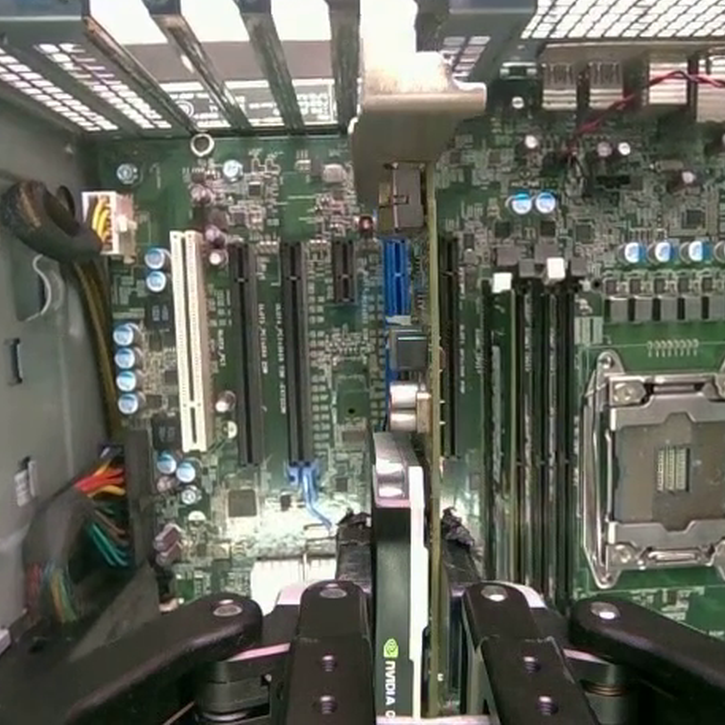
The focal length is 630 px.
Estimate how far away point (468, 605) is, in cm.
10.4
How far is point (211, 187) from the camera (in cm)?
24.9
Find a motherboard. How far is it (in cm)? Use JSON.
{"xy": [660, 337], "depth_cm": 25.9}
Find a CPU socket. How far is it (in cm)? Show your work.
Location: (670, 443)
Edge pixels: (669, 374), (671, 567)
Size in the image = √((671 - 669)² + (567 - 374)²) = 193 px
Actual size ≈ 8.4 cm
Depth = focal length · actual size / size in the image = 630 · 8.4 / 193 = 27.4 cm
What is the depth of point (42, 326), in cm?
21.3
